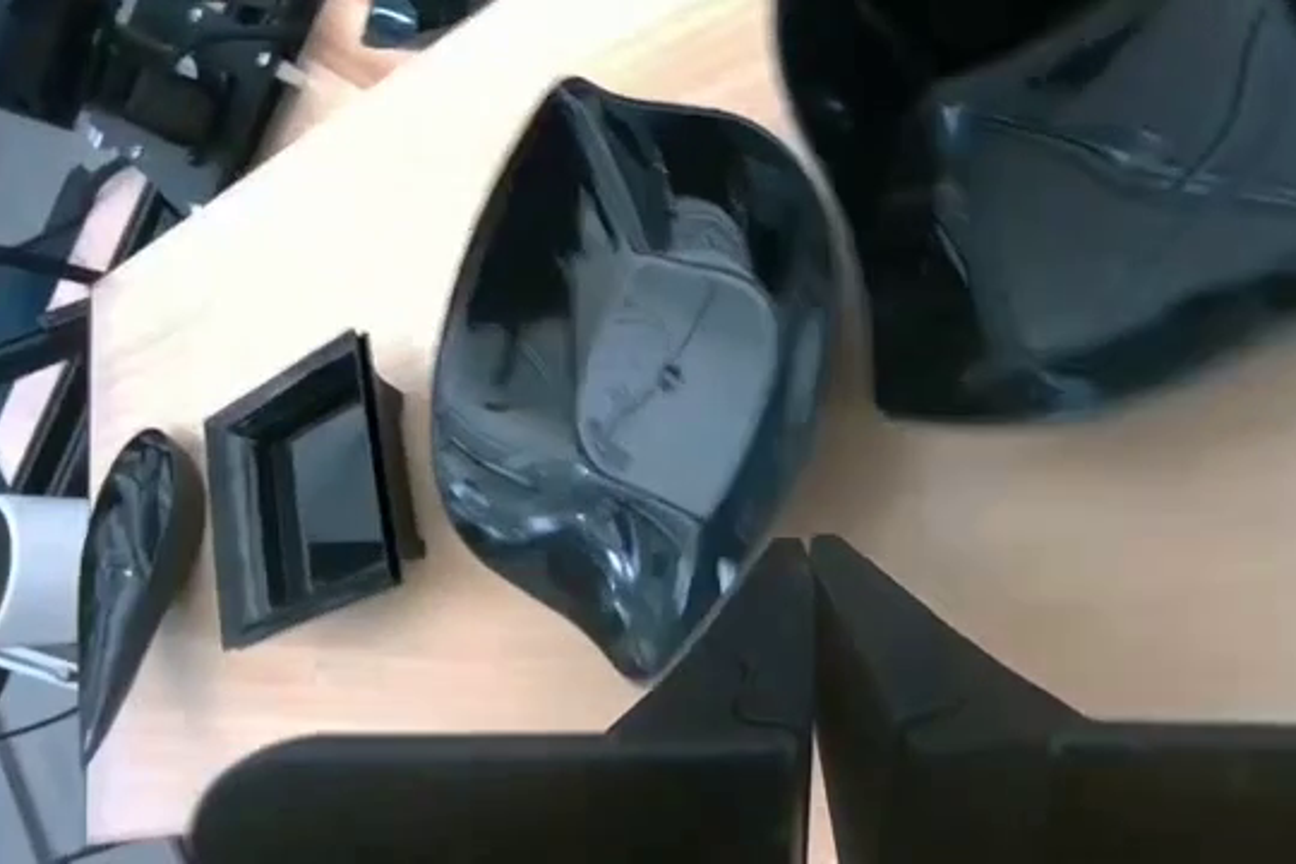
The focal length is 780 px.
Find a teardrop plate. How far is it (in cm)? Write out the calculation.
Position in the image: (128, 550)
Edge pixels: (78, 698), (179, 447)
Apparent span = sqrt((179 - 78)**2 + (698 - 447)**2) = 271 px
Real span ~ 7.5 cm
Distance = focal length * real span / apparent span = 780 * 7.5 / 271 = 21.6 cm
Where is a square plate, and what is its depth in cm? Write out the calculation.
Position in the image: (320, 490)
Edge pixels: (291, 367), (320, 613)
Apparent span = sqrt((320 - 291)**2 + (613 - 367)**2) = 248 px
Real span ~ 6.2 cm
Distance = focal length * real span / apparent span = 780 * 6.2 / 248 = 19.5 cm
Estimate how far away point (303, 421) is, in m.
0.196
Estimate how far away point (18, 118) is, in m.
0.433
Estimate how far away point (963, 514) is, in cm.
13.1
